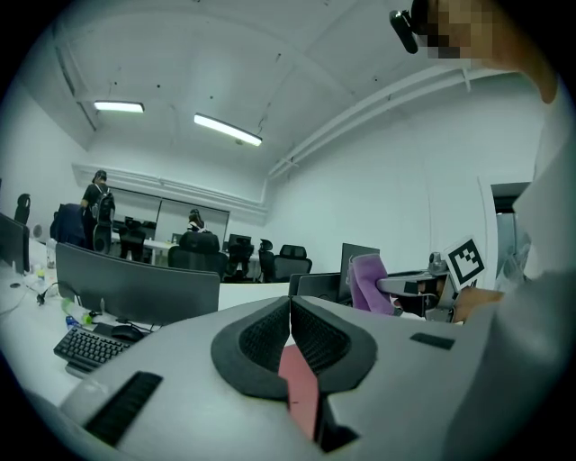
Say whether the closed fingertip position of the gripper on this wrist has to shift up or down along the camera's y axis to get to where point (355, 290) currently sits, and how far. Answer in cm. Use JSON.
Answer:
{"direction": "down", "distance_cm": 6.7}

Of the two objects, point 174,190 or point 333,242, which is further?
point 174,190

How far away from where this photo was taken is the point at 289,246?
5.860ft

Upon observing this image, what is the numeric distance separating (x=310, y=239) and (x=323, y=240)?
281mm

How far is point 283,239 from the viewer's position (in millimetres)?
2895

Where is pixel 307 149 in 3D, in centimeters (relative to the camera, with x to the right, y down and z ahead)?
(33.3, -149.3, 228.2)

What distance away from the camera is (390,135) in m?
1.257

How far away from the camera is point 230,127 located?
175.3cm

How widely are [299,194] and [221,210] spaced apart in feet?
6.819

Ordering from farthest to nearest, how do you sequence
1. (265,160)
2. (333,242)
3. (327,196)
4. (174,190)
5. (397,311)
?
(265,160), (174,190), (327,196), (333,242), (397,311)

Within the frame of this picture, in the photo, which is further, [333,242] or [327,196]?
[327,196]

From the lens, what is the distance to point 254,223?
372.6 centimetres

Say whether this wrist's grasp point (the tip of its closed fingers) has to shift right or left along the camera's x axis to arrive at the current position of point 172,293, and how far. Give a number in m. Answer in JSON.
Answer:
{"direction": "left", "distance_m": 0.447}

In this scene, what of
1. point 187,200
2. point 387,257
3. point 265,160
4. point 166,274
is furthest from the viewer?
point 265,160

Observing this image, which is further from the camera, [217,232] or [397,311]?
[217,232]

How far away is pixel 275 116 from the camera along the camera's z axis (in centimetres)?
208.2

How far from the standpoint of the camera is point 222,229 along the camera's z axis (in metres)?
3.358

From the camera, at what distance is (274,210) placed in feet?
11.508

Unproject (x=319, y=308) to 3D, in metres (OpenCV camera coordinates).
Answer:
(0.020, 0.054, 0.085)

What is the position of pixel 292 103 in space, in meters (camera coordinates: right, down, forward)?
(0.062, -2.121, 1.787)

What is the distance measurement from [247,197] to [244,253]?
143.1cm

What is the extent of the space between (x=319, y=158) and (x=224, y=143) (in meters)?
2.234

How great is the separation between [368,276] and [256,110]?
115.14 inches

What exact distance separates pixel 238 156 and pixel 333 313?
3849 mm

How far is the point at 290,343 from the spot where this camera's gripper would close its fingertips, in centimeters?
55.5

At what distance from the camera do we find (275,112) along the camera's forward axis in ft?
6.578

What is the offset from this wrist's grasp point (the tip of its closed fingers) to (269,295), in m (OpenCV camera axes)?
(-0.158, 0.449, 0.864)
